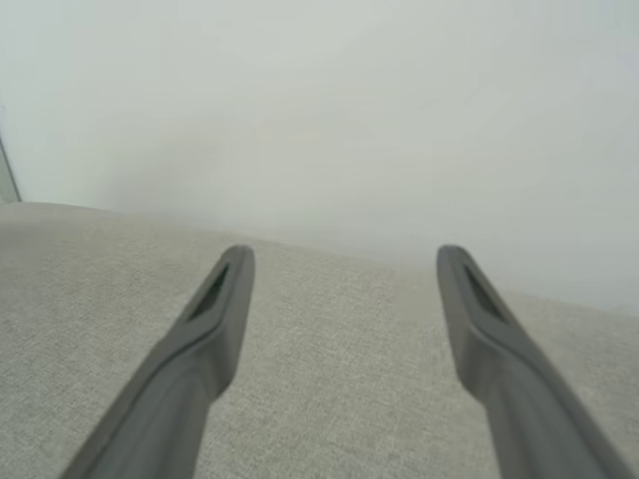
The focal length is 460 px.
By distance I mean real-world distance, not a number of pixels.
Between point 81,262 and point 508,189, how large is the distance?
0.439 meters

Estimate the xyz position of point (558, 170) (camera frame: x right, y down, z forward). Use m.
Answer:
(0.251, -0.074, 0.470)

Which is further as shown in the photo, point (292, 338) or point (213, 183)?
point (213, 183)

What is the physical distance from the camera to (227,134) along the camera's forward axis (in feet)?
2.123

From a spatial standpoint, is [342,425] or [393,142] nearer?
[342,425]

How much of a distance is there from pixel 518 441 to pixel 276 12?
0.572 m

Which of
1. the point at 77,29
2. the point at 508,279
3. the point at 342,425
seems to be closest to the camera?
the point at 342,425

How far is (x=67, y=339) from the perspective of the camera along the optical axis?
1.007 feet

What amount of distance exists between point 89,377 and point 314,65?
42.2 centimetres

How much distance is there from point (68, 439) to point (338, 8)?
0.478 metres

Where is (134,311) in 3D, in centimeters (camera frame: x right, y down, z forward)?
(-13.4, 5.2, 33.7)

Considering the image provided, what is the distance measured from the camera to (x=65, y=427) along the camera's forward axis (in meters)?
0.239

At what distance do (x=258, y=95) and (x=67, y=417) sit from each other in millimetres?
457

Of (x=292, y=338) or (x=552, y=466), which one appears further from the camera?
(x=292, y=338)

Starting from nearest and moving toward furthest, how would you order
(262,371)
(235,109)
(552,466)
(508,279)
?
(552,466) → (262,371) → (508,279) → (235,109)

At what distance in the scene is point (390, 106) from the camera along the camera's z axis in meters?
0.526

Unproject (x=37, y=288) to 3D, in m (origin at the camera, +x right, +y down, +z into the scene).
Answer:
(-0.226, 0.039, 0.372)

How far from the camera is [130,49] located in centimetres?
66.8

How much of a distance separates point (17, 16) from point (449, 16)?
70.8 cm

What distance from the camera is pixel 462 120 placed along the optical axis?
49.5 centimetres

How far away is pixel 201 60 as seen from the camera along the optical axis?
61.9cm

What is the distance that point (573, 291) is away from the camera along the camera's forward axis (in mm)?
511

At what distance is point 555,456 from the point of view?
0.201ft
